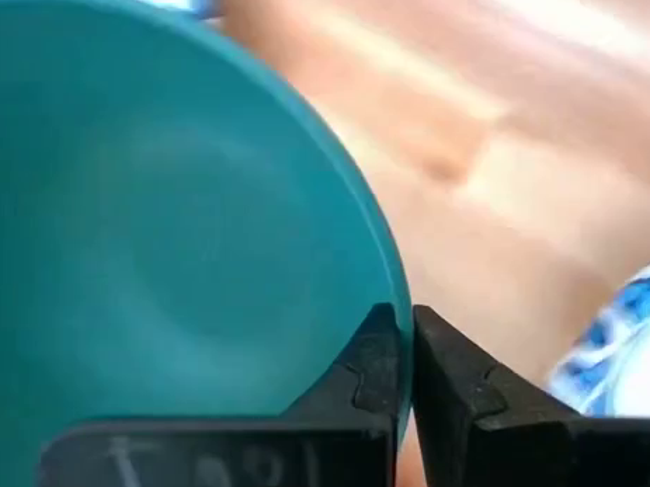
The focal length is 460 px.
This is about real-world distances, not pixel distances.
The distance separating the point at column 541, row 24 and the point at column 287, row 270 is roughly 16.0 centimetres.
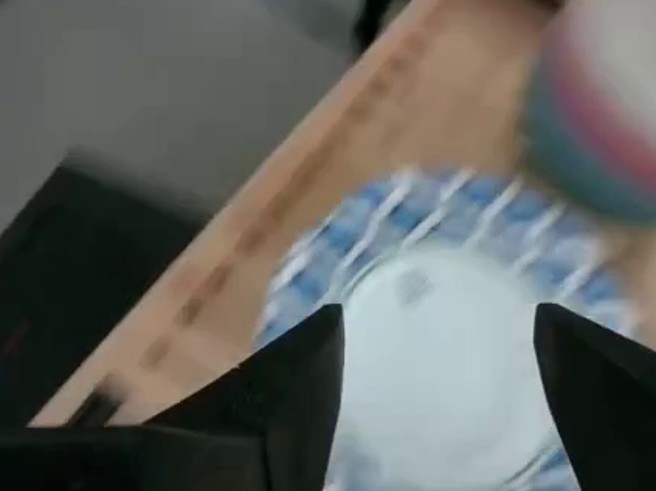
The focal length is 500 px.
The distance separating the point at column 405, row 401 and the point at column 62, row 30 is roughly 166.4 centimetres.
